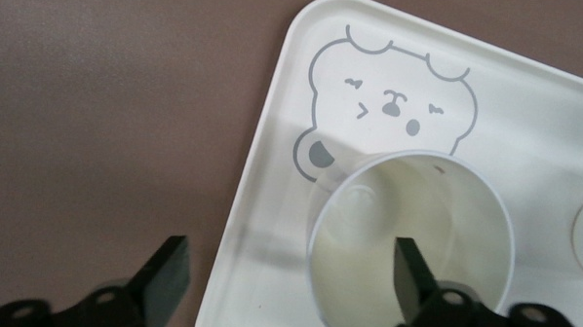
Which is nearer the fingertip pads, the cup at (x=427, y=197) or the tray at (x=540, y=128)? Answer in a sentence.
My pick is the cup.

